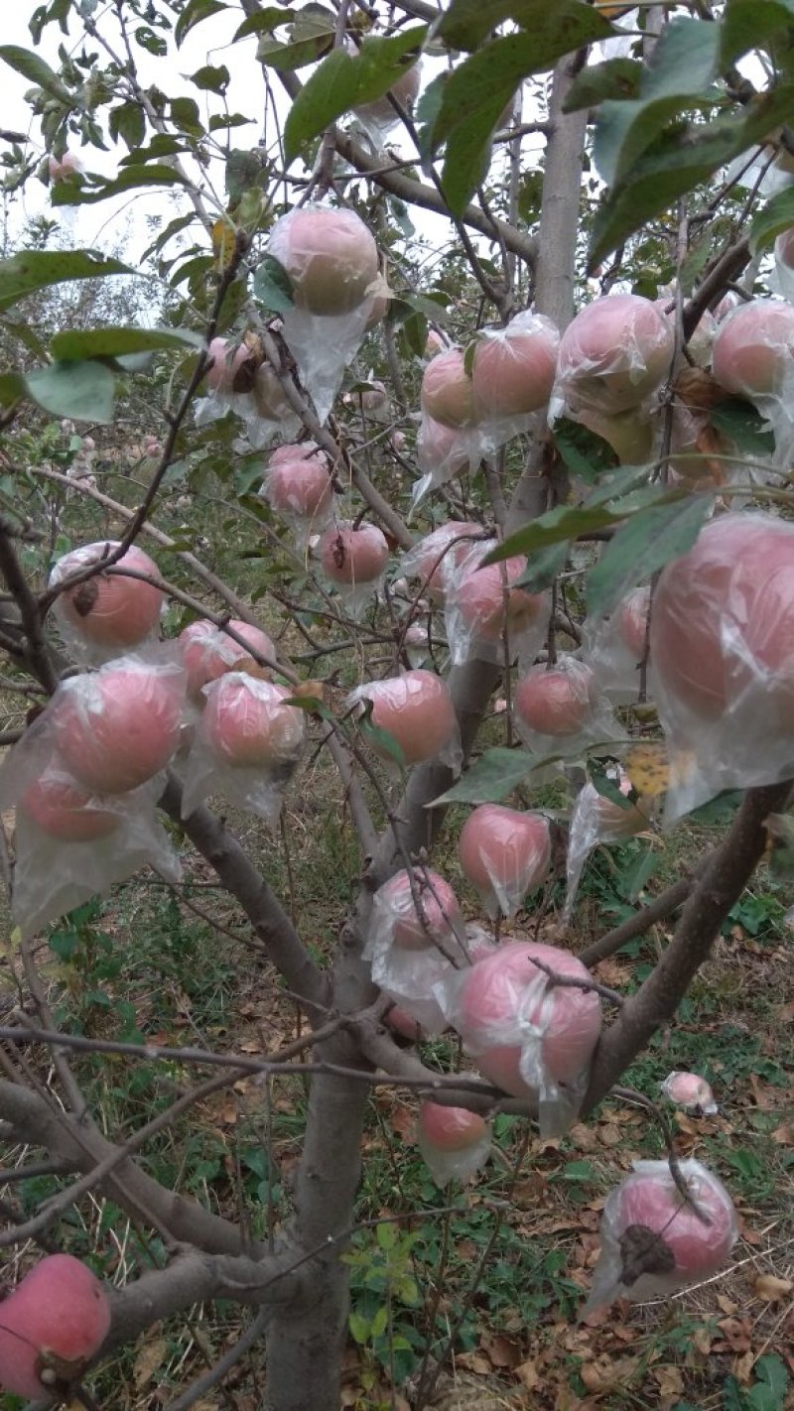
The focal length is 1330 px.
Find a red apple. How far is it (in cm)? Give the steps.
Location: (523, 1009)
Edge pixels: (484, 959), (577, 1077)
Span in pixels = sqrt((577 - 484)^2 + (1077 - 959)^2) = 150 px
Physical span: about 8.9 cm
Distance = focal length * physical span / span in pixels = 1330 * 8.9 / 150 = 78.9 cm
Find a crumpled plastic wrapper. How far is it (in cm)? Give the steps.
Location: (350, 301)
Edge pixels: (322, 422), (328, 207)
Span in pixels = sqrt((328 - 322)^2 + (422 - 207)^2) = 215 px
Physical span: about 14.1 cm
Distance = focal length * physical span / span in pixels = 1330 * 14.1 / 215 = 87.2 cm
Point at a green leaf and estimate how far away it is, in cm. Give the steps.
Location: (659, 94)
Edge pixels: (599, 173), (714, 24)
Span in pixels = sqrt((714 - 599)^2 + (173 - 24)^2) = 188 px
Physical span: about 6.7 cm
Distance = focal length * physical span / span in pixels = 1330 * 6.7 / 188 = 47.4 cm
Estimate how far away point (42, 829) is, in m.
0.805
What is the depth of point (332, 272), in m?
0.838
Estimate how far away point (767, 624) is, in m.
0.577
